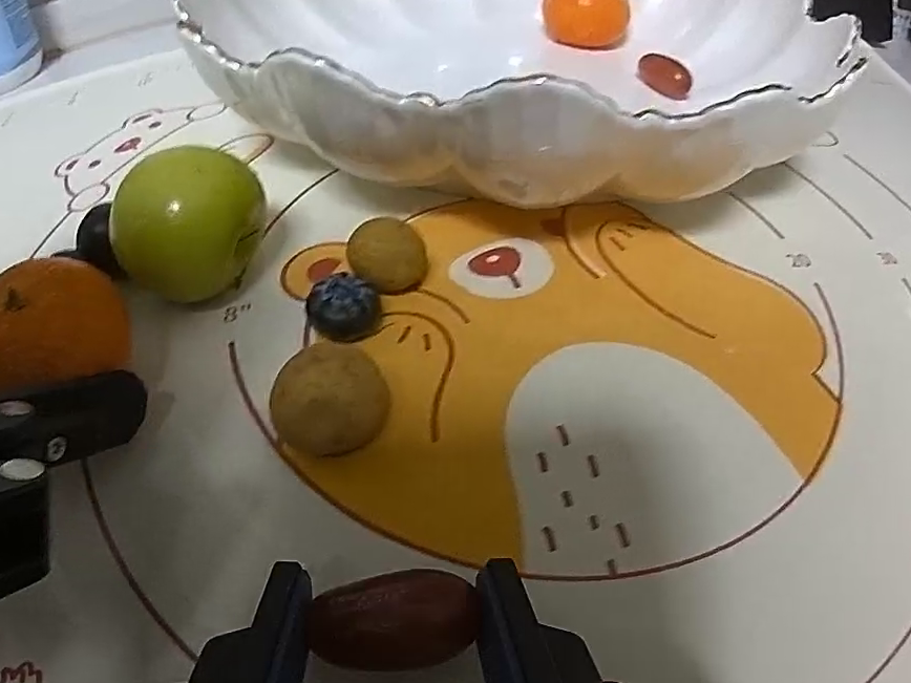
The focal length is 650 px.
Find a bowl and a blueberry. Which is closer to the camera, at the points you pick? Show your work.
Bowl: pixel (396, 49), depth ≈ 29.7 cm
Blueberry: pixel (343, 305), depth ≈ 17.4 cm
Comparison: 17.4 < 29.7
Answer: blueberry
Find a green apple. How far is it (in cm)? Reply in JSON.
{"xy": [186, 225], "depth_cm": 16.8}
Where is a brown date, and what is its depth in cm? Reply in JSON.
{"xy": [390, 622], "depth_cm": 10.9}
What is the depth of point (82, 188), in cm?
25.6
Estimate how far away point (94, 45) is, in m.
0.40
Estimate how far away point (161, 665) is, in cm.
12.9
